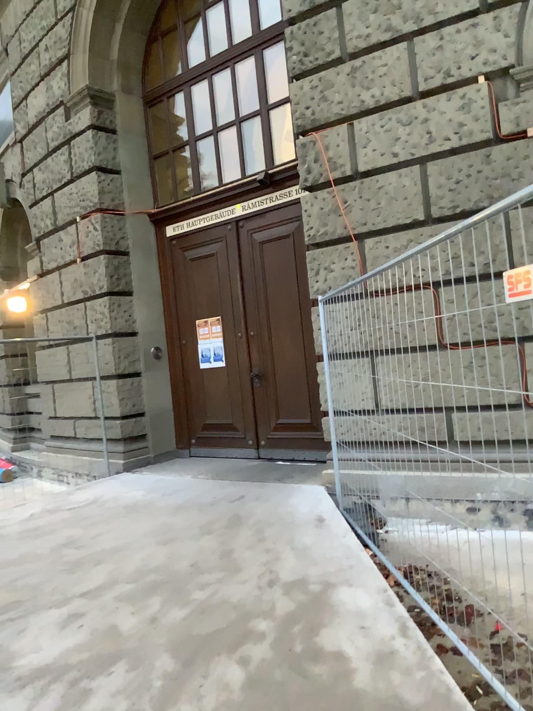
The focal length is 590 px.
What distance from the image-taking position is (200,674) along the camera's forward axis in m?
2.55

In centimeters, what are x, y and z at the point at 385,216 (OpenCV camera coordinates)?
(101, -109, 492)

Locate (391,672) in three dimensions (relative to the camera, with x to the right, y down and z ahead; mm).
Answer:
(531, 1364, 2480)

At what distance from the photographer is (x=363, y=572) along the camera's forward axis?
3443 mm

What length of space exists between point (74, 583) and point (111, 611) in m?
0.55

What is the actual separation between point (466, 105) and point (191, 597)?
4045 millimetres

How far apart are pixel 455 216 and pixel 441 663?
3.16 m

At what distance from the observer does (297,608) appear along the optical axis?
310cm

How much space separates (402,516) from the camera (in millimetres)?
3184

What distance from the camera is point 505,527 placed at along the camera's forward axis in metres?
2.21

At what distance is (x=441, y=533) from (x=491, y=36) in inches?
150

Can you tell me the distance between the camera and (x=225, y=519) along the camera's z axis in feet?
15.3

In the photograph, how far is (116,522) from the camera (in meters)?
4.81

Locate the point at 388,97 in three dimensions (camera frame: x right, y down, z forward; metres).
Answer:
(1.03, -2.09, 4.92)

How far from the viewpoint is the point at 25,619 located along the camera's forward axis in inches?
128

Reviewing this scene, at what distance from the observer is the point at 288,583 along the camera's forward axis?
341 cm
